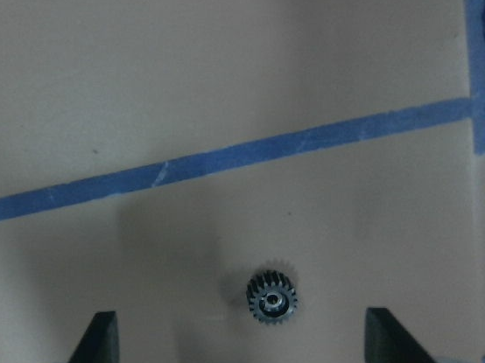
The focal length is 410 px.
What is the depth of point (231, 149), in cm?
17.2
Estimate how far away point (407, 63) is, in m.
0.17
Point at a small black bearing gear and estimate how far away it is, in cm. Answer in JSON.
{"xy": [271, 293], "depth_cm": 18.2}
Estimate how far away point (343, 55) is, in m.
0.17
